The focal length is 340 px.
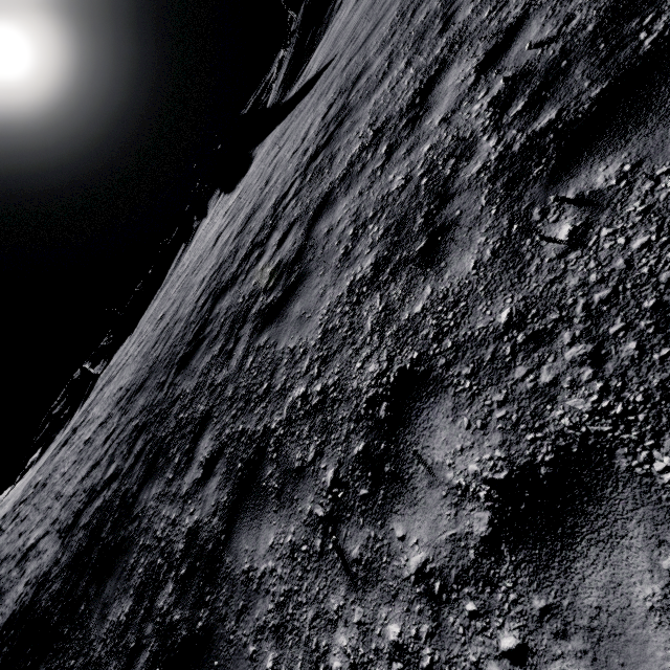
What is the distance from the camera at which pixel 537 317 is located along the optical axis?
6.24ft

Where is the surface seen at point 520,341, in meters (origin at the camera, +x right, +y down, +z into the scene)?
(1.07, 0.04, 1.92)

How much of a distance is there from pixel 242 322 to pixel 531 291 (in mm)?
5010

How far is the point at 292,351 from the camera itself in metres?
4.08

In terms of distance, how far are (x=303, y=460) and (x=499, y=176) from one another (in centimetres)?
289

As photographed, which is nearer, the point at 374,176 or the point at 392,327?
the point at 392,327

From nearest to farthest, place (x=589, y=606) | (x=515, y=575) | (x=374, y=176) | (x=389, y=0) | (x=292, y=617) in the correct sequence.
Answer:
1. (x=589, y=606)
2. (x=515, y=575)
3. (x=292, y=617)
4. (x=374, y=176)
5. (x=389, y=0)

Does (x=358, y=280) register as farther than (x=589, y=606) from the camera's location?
Yes

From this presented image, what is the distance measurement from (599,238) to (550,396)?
913 millimetres

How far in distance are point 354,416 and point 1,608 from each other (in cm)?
1587

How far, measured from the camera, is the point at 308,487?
2.86m

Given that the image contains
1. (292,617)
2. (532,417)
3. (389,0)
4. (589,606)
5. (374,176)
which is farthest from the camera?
(389,0)

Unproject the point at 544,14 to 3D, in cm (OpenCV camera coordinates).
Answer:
(191, -291, 304)

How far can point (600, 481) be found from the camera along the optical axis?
1420 mm

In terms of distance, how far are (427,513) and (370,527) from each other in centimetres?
47

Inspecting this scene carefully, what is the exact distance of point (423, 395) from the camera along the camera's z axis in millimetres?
2305

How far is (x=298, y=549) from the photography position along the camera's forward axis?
2652 mm

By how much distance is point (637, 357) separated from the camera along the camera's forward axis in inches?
58.6

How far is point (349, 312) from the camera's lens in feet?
11.4

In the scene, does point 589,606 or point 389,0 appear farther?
point 389,0

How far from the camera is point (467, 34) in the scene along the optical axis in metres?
4.09

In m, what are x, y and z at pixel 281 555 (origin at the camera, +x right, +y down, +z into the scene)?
(-0.45, 1.83, 2.78)

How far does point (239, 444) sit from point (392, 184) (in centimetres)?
364
